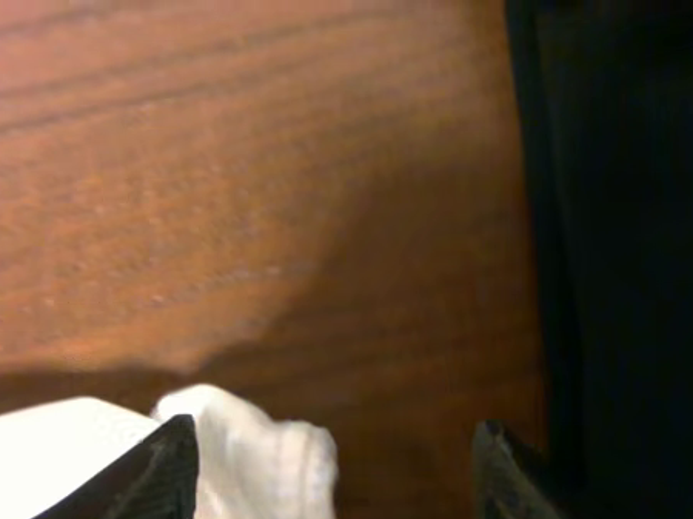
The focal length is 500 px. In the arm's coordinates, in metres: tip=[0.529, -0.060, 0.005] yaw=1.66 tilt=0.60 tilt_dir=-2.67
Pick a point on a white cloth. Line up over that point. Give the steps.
White cloth: at (257, 453)
Where the gripper would land: (350, 443)
Offset right in the picture ≈ -0.016 m
Offset up in the picture ≈ -0.001 m
Picture right, in the arm's axes = (cos(yaw), sin(yaw)) = (cos(1.66), sin(1.66)) = (-0.089, 0.996)
Picture up, in the arm's axes = (-sin(yaw), cos(yaw)) = (-0.996, -0.089)
Move = offset right · picture right + offset up · picture up = -0.016 · (-0.089, 0.996) + (-0.001) · (-0.996, -0.089) = (0.002, -0.016) m
Target = tip + move = (0.529, -0.060) + (0.002, -0.016) = (0.531, -0.076) m
Length of the move = √(0.002² + (-0.016)²) = 0.016 m
Lined up already (within 0.02 m)? 0.016 < 0.02, so yes
